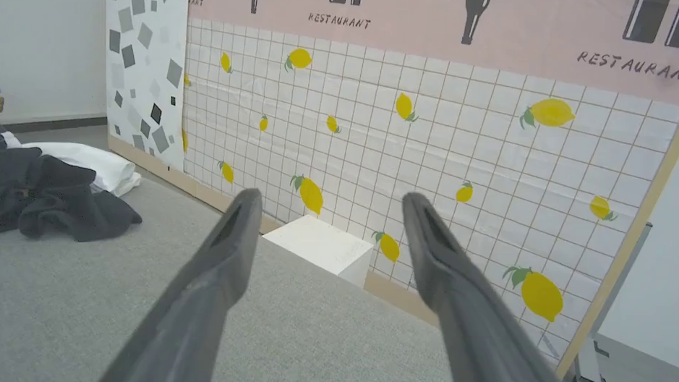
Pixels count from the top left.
Query: i need the depth for the spot at pixel <503, 144>
Options: 104.1 cm | 71.8 cm
Result: 71.8 cm
Query: Which is further off, the spot at pixel <283, 53> or the spot at pixel <439, 282>?
Options: the spot at pixel <439, 282> | the spot at pixel <283, 53>
Result: the spot at pixel <283, 53>
Query: Between the spot at pixel <189, 139> and the spot at pixel <172, 129>, what's the distance?
Options: 9.4 cm | 46.2 cm | 15.9 cm | 27.2 cm
Result: 9.4 cm
Query: Farther one, the spot at pixel <573, 250> or the spot at pixel <172, 129>?
Options: the spot at pixel <172, 129> | the spot at pixel <573, 250>
Result: the spot at pixel <172, 129>
Query: Please determine whether the spot at pixel <481, 328> is closer to the camera than the spot at pixel <189, 139>.
Options: Yes | No
Result: Yes
